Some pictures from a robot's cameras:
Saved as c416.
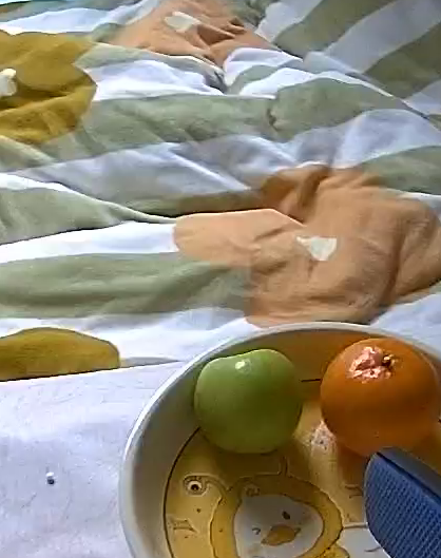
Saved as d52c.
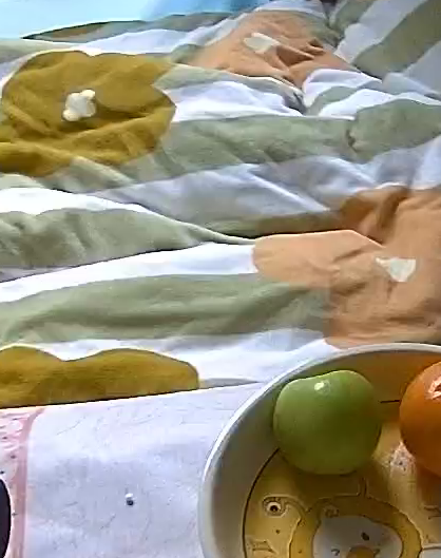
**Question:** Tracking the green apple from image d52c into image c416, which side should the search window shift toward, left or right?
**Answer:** left

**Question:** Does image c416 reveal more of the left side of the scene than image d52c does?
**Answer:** no

